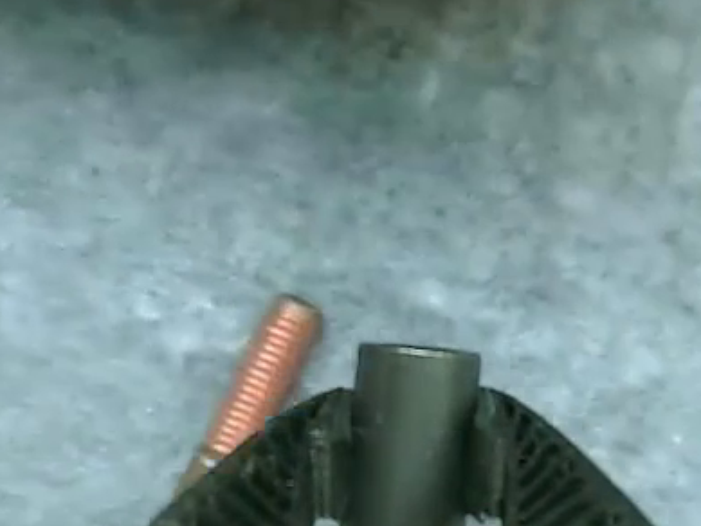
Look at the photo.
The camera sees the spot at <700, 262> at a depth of 12.6 cm.
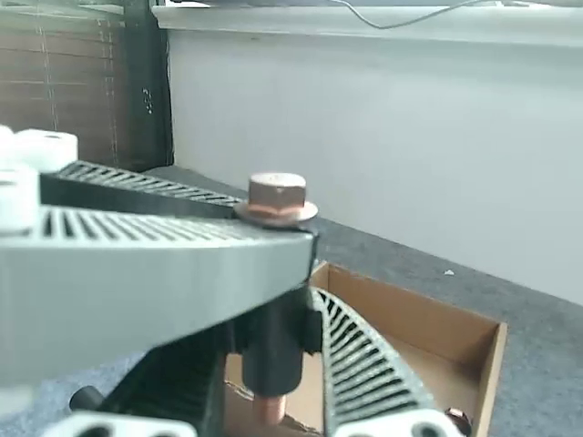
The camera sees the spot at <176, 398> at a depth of 8.1 cm.
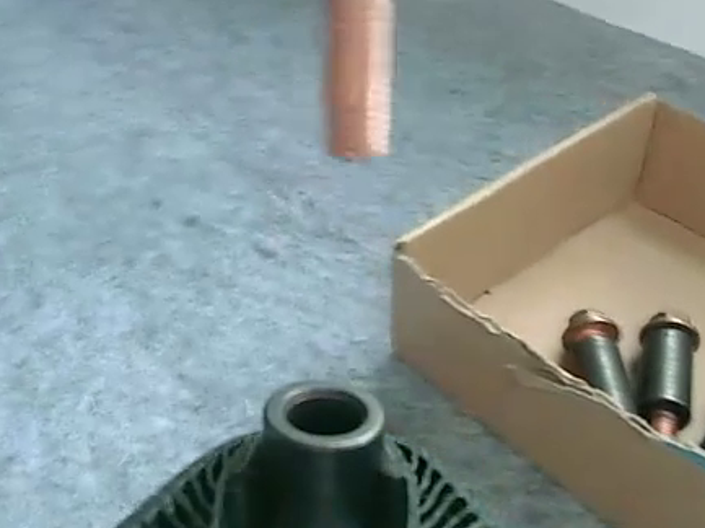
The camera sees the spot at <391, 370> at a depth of 26.6 cm.
